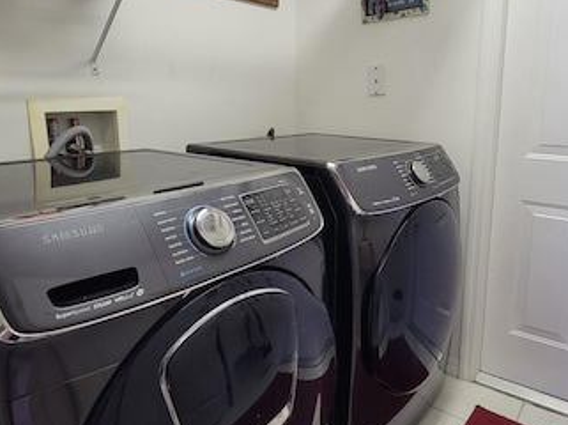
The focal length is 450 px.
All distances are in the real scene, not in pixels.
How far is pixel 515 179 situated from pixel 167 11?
1434 millimetres

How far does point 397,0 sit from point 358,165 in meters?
0.94

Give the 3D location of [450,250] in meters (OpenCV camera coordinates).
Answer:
(0.58, 0.13, 1.50)

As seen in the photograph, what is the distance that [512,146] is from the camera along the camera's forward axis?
1.64 m

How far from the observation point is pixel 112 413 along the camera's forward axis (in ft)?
2.26

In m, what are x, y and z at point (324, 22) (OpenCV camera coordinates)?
(0.19, -0.86, 1.96)

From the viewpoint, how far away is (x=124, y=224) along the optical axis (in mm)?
720

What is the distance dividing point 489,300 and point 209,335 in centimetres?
145

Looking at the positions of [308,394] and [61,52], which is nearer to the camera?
[308,394]

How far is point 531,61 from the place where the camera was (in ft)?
5.03

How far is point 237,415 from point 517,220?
1.36m

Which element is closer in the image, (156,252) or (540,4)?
(156,252)

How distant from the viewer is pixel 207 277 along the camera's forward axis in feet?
2.47

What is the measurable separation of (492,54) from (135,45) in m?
1.26

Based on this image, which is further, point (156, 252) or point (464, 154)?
point (464, 154)

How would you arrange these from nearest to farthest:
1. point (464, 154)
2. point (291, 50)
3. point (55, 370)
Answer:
point (55, 370), point (464, 154), point (291, 50)

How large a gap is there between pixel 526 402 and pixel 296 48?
1.82 m

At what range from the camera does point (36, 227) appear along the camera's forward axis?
0.66 metres

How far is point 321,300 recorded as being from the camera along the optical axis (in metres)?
1.02

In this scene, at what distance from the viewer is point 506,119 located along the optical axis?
1.63 m

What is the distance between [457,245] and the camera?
5.09 feet

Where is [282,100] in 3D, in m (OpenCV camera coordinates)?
(0.00, -0.54, 2.09)

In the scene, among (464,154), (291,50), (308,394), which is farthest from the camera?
(291,50)
